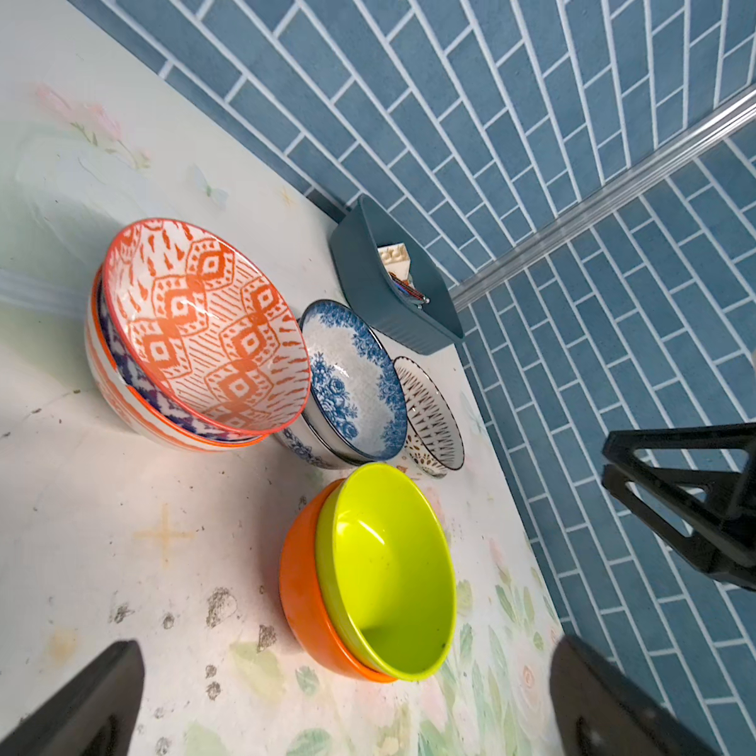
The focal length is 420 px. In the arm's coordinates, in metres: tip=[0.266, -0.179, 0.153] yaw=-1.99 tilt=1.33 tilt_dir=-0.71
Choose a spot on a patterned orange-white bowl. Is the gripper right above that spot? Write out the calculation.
Patterned orange-white bowl: pixel (200, 313)
Where the gripper would land: (66, 712)
Gap right in the image ≈ -0.015 m, after correcting for the viewing angle (in raw pixels, the point is right of the landing spot)
Gap up in the image ≈ 0.187 m
Image right, in the arm's axes = (cos(yaw), sin(yaw)) = (cos(-1.99), sin(-1.99)) = (-0.407, -0.913)
Image up, in the arm's axes = (-sin(yaw), cos(yaw)) = (0.913, -0.407)
Move = gap right * image right + gap up * image up = -0.015 * (-0.407, -0.913) + 0.187 * (0.913, -0.407) = (0.177, -0.062) m
Target = tip + move = (0.266, -0.179) + (0.177, -0.062) = (0.443, -0.241) m
Length of the move = sqrt(0.177^2 + (-0.062)^2) = 0.188 m
Lined up (within 0.02 m)? 0.188 >= 0.02, so no
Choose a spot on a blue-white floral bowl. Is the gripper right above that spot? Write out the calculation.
Blue-white floral bowl: pixel (355, 413)
Where the gripper would land: (66, 712)
Gap right in the image ≈ 0.120 m
Gap up in the image ≈ 0.192 m
Image right, in the arm's axes = (cos(yaw), sin(yaw)) = (cos(-1.99), sin(-1.99)) = (-0.407, -0.913)
Image up, in the arm's axes = (-sin(yaw), cos(yaw)) = (0.913, -0.407)
Move = gap right * image right + gap up * image up = 0.120 * (-0.407, -0.913) + 0.192 * (0.913, -0.407) = (0.126, -0.188) m
Target = tip + move = (0.266, -0.179) + (0.126, -0.188) = (0.392, -0.367) m
Length of the move = sqrt(0.126^2 + (-0.188)^2) = 0.226 m
Lined up (within 0.02 m)? 0.226 >= 0.02, so no
